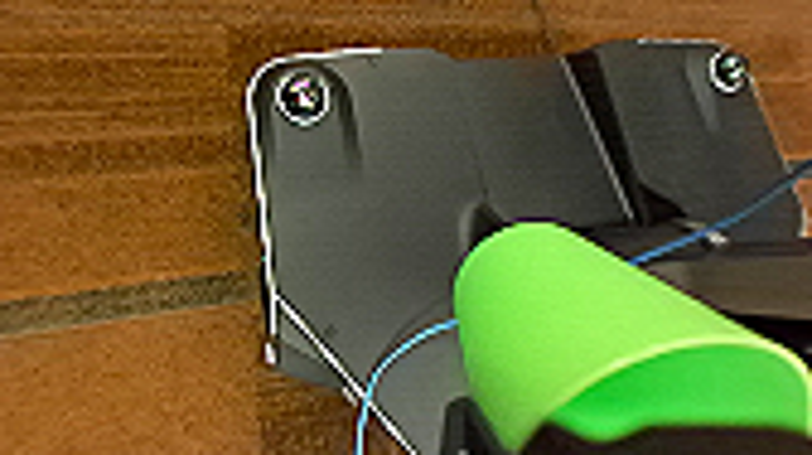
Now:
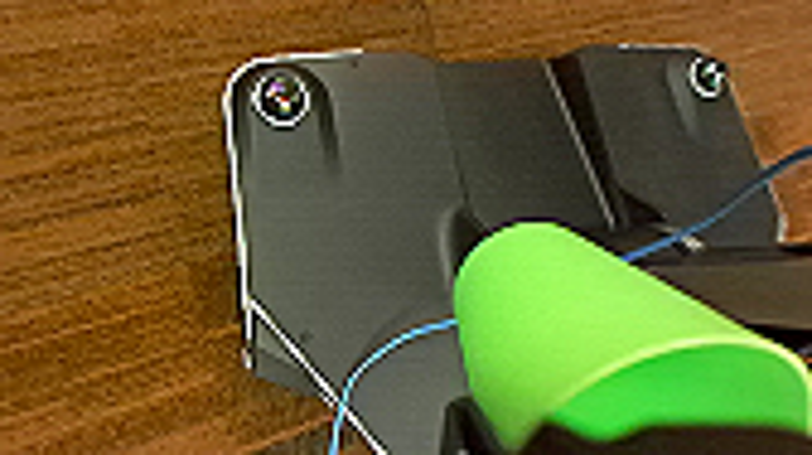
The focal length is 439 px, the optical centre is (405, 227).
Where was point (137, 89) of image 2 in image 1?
out of view
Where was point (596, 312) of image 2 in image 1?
on the gripper
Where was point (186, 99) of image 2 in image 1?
out of view
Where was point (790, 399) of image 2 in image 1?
on the gripper
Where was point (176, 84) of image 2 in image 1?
out of view
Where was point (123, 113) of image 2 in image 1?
out of view
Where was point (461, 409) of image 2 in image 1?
on the gripper
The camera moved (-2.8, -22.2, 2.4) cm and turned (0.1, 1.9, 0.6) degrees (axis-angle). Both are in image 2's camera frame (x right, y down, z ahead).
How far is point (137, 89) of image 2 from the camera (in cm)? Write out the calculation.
Same point in image 1: out of view, so can't triangulate
Depth ≈ 67.7 cm
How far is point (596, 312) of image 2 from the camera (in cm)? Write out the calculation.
Same point in image 1: it moves with the camera, so can't triangulate
Depth ≈ 11.2 cm
